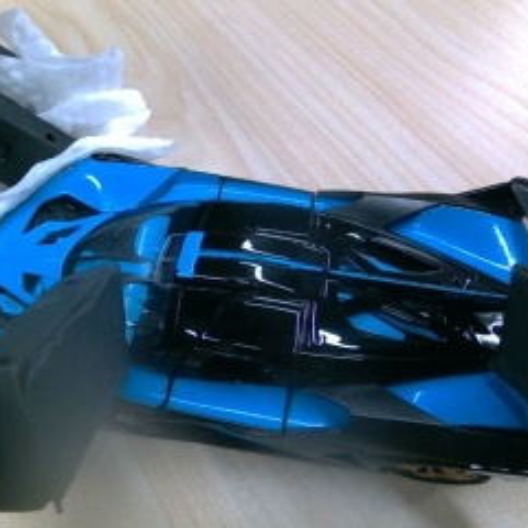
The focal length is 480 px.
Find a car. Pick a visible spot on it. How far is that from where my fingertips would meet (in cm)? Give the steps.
Where the fingertips would meet: at (307, 291), depth ≈ 11.2 cm
Car: at (317, 300), depth ≈ 9.8 cm
Ahead = object depth - fingertip depth = 9.8 - 11.2 = -1.4 cm
Right of the fingertips ≈ 0.1 cm
Down from the fingertips ≈ 0.1 cm
Straight-line distance = √(ahead² + right² + down²) = √((-1.4)² + 0.1² + 0.1²) = 1.4 cm
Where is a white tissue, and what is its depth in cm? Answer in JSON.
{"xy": [67, 89], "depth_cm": 13.3}
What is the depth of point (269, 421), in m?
0.095
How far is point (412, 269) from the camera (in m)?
0.105
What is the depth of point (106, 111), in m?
0.138
